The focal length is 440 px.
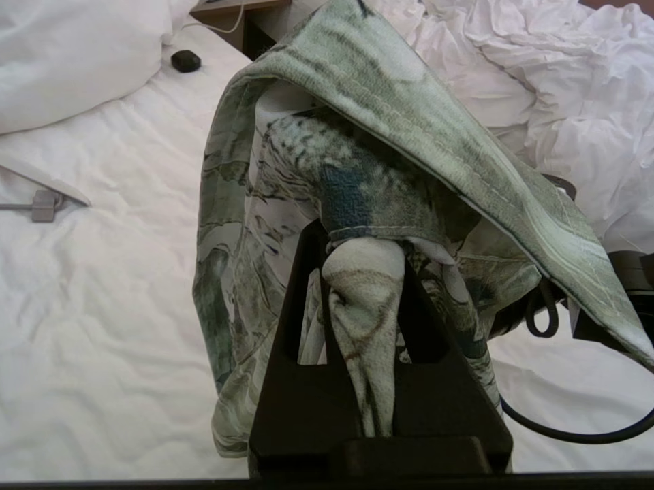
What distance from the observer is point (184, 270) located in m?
0.594

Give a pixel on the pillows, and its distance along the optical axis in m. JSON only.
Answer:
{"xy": [24, 55], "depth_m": 0.653}

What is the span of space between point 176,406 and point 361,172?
441mm

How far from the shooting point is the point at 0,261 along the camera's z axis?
1.805 ft

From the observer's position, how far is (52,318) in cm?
51.6

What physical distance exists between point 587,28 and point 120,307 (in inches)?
59.20

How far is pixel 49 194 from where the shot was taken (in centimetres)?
61.9

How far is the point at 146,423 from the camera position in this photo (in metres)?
0.459

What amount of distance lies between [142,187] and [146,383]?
317mm

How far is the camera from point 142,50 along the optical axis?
785 mm

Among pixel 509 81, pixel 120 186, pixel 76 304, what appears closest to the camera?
pixel 76 304

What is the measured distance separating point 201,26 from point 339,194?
3.611 feet

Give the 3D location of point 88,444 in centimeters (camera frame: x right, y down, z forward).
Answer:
(-24.6, 20.6, 44.0)

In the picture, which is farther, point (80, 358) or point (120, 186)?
point (120, 186)

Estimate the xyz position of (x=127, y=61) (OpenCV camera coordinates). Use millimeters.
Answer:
(-352, -324, 767)

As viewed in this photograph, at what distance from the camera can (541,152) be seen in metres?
1.076

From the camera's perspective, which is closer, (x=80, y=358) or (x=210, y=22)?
(x=80, y=358)

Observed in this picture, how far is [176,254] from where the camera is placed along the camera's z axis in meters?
0.607
